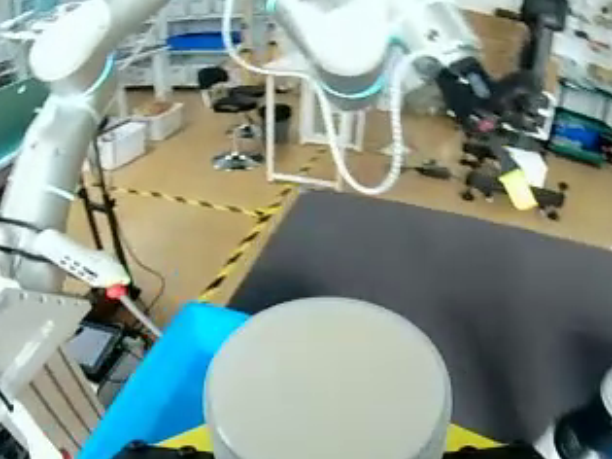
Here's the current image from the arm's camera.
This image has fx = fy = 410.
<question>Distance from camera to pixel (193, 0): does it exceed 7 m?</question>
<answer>no</answer>
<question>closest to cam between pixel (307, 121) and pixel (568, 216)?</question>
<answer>pixel (568, 216)</answer>
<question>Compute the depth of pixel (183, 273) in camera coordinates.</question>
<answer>about 1.8 m</answer>
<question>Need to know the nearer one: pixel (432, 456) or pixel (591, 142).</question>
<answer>pixel (432, 456)</answer>
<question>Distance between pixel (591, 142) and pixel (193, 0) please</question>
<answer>about 4.5 m</answer>
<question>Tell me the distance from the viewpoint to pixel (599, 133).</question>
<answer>about 3.3 m</answer>
